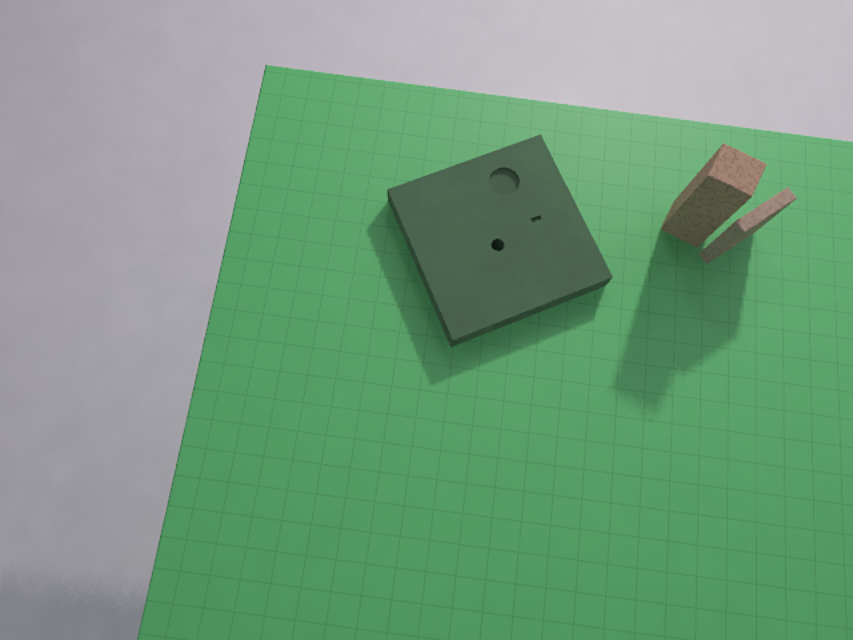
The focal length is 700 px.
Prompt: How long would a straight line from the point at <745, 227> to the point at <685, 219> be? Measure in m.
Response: 0.062 meters.

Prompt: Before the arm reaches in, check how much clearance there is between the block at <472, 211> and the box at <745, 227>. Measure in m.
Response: 0.104 meters.

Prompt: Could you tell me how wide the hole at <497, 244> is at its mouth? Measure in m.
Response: 0.013 meters.

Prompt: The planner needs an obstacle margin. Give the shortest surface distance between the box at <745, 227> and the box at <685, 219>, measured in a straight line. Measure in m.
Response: 0.006 meters.

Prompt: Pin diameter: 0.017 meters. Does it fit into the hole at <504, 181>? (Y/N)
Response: Y.

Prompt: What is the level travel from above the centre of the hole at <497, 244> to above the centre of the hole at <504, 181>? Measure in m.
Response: 0.069 meters.

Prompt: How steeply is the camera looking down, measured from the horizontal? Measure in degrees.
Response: 74 deg.

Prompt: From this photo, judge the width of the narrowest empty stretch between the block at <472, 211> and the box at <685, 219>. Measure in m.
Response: 0.080 meters.

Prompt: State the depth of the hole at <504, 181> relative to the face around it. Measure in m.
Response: 0.005 meters.

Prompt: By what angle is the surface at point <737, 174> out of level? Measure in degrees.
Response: 0 deg.

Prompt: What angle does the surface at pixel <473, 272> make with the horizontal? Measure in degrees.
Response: 0 deg.

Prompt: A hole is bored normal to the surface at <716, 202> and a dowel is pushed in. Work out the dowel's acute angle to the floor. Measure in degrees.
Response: 0 deg.

